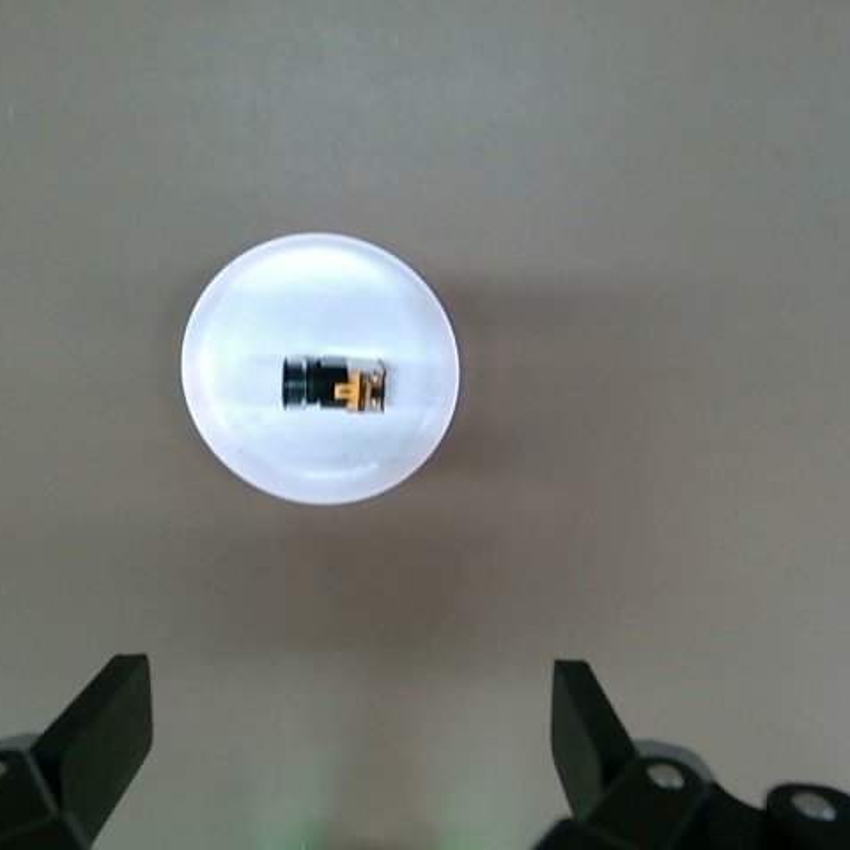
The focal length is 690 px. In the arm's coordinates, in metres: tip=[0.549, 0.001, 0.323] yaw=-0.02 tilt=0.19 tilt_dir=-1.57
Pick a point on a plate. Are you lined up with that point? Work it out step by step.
Plate: pixel (319, 463)
Spot straight below the gripper: (378, 383)
Offset right in the picture ≈ -0.045 m
Offset up in the picture ≈ -0.066 m
Picture right, in the arm's axes = (cos(yaw), sin(yaw)) = (cos(-0.02), sin(-0.02)) = (1.000, -0.020)
Picture up, in the arm's axes = (-sin(yaw), cos(yaw)) = (0.020, 1.000)
Move = offset right · picture right + offset up · picture up = -0.045 · (1.000, -0.020) + (-0.066) · (0.020, 1.000) = (-0.046, -0.065) m
Target = tip + move = (0.549, 0.001) + (-0.046, -0.065) = (0.503, -0.064) m
Length of the move = √((-0.046)² + (-0.065)²) = 0.080 m
Lined up (within 0.02 m)? 0.080 ≥ 0.02, so no
